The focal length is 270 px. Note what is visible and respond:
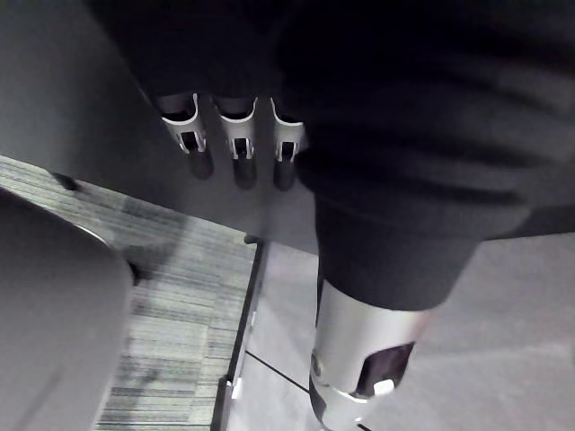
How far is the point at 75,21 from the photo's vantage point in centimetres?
13.1

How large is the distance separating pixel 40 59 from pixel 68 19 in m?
0.05

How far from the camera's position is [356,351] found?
3.15 inches

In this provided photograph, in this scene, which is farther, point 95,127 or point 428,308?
point 95,127

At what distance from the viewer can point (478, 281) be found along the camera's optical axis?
27.1 centimetres

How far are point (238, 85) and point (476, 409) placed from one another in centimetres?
31.9

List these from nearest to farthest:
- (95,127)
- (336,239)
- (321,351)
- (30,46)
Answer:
1. (336,239)
2. (321,351)
3. (30,46)
4. (95,127)

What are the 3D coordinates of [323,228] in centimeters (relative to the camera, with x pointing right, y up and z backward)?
(0.7, -0.1, -6.7)

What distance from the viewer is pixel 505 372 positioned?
23.1 cm

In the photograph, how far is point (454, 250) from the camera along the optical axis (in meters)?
0.06

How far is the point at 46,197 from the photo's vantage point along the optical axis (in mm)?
525

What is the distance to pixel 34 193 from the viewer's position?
0.52 m

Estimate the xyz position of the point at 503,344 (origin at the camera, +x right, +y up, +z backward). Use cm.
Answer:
(18.4, -10.6, -23.9)

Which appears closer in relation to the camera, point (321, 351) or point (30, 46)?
point (321, 351)

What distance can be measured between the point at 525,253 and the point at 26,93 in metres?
0.42

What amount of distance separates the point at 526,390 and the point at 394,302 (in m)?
0.25

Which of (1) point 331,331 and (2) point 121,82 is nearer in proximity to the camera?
(1) point 331,331

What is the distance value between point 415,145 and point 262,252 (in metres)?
0.70

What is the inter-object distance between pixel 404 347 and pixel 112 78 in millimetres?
208

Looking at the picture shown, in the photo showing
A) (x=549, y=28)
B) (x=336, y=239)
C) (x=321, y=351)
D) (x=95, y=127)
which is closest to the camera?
(x=549, y=28)

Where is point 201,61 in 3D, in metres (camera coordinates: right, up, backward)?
(-0.021, 0.036, -0.060)

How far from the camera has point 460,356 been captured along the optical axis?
0.27 metres

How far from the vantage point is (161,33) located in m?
0.06
